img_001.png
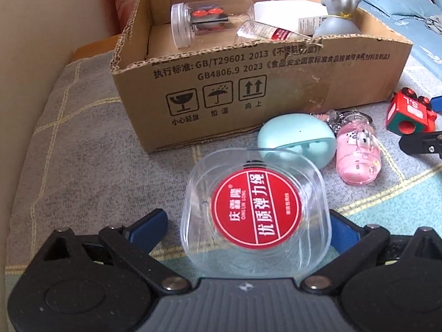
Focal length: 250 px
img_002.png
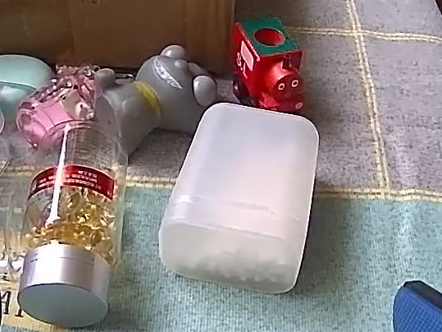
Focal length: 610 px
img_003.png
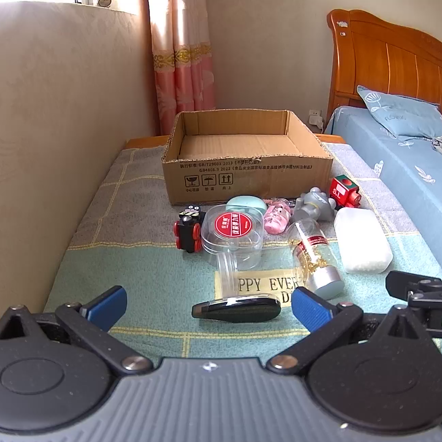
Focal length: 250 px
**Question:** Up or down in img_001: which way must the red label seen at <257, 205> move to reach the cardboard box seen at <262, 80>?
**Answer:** up

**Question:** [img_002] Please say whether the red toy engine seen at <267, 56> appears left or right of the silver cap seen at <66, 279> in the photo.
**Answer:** right

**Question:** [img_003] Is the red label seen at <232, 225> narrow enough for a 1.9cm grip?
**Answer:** No

